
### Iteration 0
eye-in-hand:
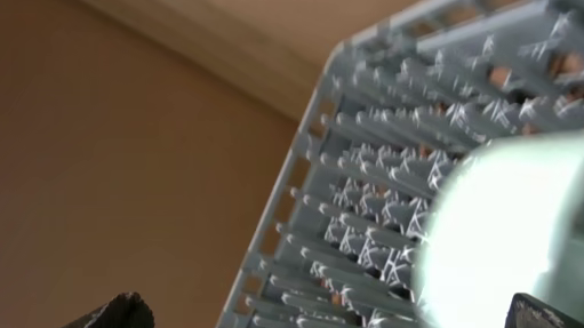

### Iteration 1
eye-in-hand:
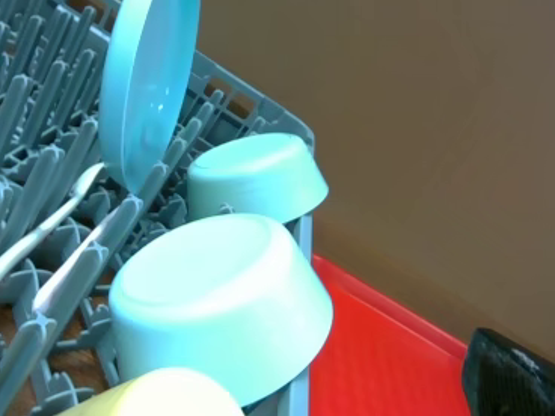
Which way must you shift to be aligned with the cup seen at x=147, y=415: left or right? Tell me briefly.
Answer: Left, no doubt.
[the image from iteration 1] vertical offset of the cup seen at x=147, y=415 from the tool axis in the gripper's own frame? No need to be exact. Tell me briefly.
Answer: Approximately 6 centimeters down.
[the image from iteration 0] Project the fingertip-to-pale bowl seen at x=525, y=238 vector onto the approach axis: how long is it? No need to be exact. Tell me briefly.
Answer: Approx. 4 centimeters.
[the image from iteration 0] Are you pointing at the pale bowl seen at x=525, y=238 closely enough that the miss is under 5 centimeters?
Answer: nope
